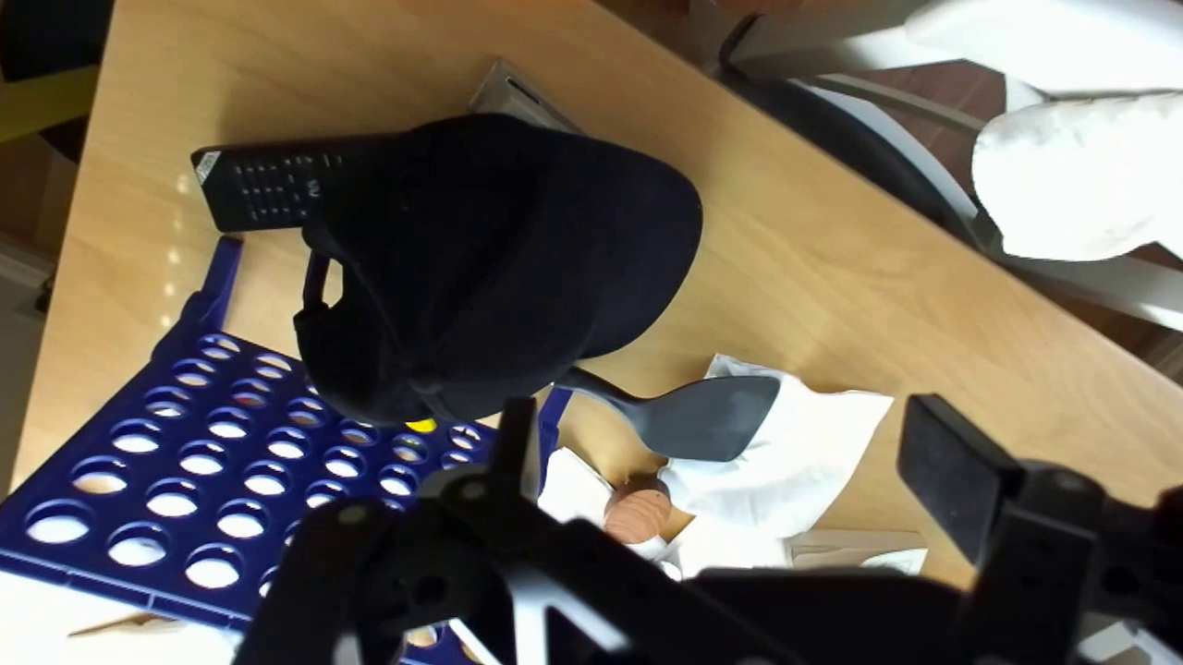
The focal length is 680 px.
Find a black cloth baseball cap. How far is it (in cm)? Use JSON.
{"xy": [481, 248], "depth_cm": 34.2}
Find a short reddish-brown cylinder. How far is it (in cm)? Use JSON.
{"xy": [638, 513], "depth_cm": 58.2}
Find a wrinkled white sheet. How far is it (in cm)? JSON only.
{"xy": [819, 434], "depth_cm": 56.9}
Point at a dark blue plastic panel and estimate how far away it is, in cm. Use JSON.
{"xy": [223, 487], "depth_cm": 36.0}
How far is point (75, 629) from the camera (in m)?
0.72
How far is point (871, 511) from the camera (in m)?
0.62
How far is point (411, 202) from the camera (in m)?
0.34
